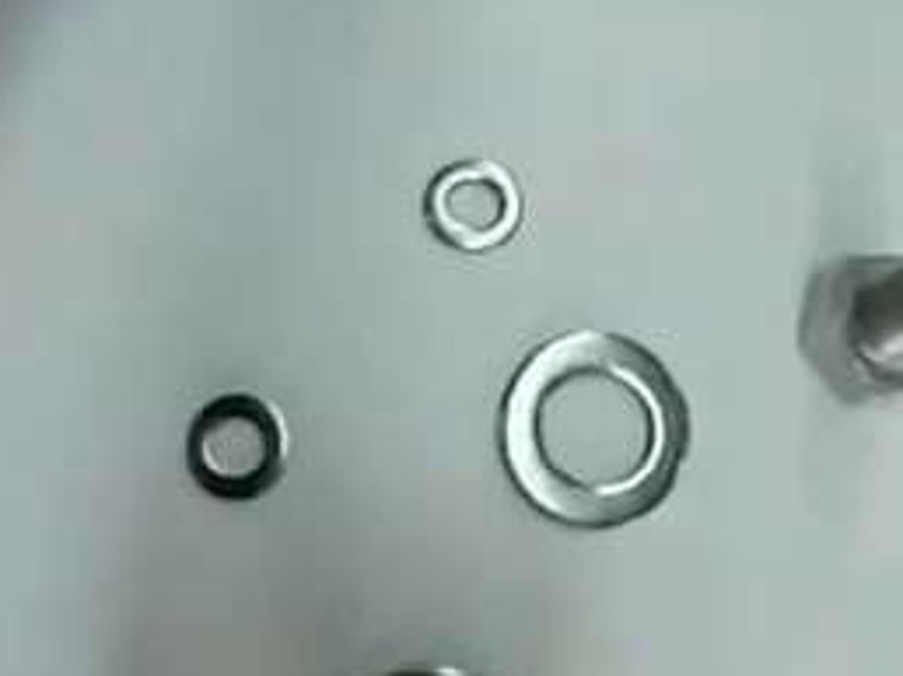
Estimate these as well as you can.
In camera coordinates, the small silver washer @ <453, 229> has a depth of 14.4 centimetres.
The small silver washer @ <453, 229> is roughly 1.9 centimetres across.
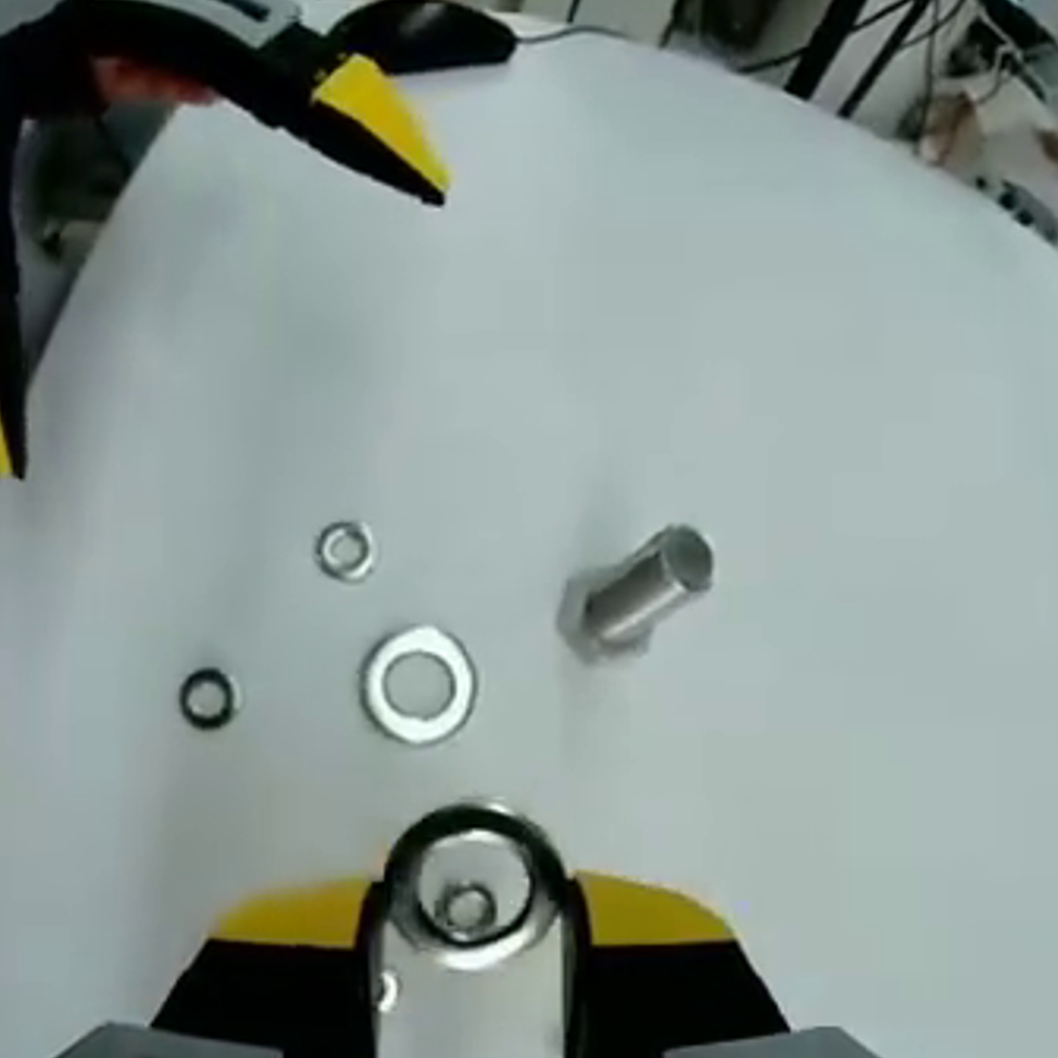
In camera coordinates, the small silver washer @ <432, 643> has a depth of 21.5 centimetres.
